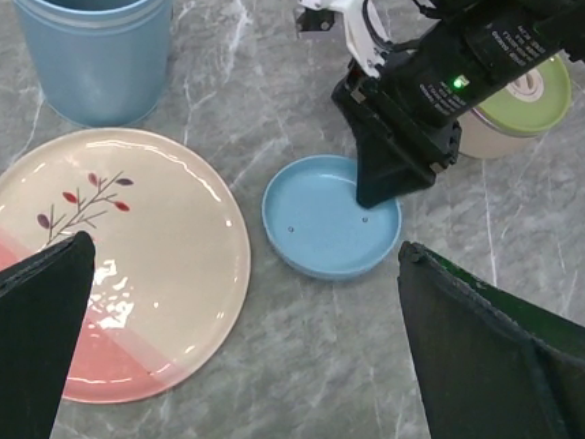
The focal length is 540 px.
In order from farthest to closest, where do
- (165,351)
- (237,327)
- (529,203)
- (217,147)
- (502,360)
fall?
1. (529,203)
2. (217,147)
3. (237,327)
4. (165,351)
5. (502,360)

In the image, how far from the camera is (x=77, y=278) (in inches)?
5.33

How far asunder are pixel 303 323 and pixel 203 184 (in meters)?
0.139

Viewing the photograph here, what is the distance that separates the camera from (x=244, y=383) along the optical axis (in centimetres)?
41.4

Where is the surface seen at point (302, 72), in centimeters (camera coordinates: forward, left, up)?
(50.4, -0.9, 14.0)

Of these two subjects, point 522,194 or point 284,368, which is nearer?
point 284,368

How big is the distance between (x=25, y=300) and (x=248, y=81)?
406 mm

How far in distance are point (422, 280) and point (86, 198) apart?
34.0cm

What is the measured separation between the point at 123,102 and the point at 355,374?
0.284 metres

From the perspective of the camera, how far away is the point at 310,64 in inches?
20.02

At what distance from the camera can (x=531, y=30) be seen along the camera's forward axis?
11.77 inches

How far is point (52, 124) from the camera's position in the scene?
425 mm

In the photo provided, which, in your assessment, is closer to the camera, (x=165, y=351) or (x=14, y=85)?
(x=165, y=351)

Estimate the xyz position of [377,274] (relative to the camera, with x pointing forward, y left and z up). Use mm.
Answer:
(468, -72, -47)

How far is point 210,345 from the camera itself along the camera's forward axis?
0.400 metres

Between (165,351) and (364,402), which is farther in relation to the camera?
(364,402)

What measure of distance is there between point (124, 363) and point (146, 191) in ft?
0.434

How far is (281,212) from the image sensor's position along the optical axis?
451 millimetres

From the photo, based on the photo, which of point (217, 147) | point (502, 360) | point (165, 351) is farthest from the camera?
point (217, 147)

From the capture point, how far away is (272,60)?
1.636 ft

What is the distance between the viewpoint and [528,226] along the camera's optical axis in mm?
525

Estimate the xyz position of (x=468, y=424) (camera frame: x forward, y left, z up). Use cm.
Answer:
(10.3, -3.2, -3.8)

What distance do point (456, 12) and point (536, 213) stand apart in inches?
11.07
